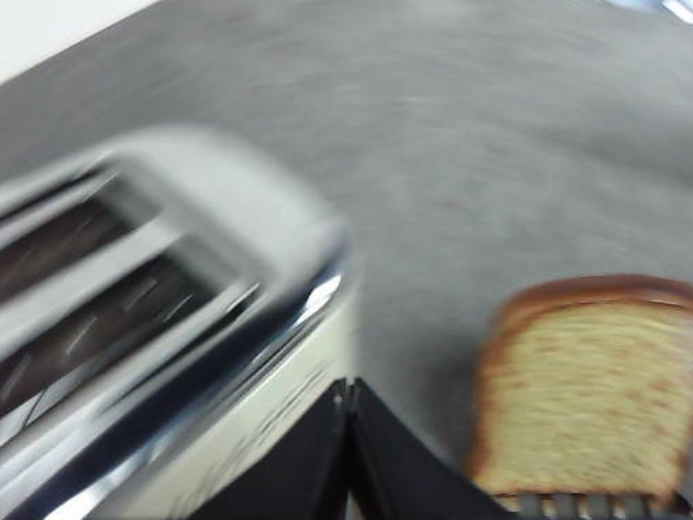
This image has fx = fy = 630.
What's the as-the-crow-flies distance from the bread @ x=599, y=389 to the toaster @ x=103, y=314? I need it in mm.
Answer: 227 mm
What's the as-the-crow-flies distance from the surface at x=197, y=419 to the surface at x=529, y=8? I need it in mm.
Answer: 750 mm
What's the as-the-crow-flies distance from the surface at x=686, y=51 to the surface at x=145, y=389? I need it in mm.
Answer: 722 mm
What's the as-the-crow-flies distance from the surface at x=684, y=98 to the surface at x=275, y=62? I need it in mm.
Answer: 430 mm
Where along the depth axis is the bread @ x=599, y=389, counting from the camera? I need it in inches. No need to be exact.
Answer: 12 in
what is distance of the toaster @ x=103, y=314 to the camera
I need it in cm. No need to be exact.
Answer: 22 cm
